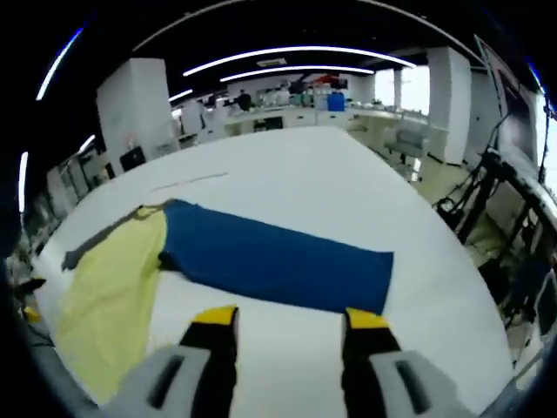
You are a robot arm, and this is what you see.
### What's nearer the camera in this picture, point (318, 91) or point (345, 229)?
Point (345, 229)

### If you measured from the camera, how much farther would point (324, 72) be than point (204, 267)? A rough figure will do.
4.4 m

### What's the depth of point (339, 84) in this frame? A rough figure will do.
3.9 m

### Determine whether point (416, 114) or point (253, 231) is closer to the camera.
Point (253, 231)

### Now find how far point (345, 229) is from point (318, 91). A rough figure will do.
6.5 m

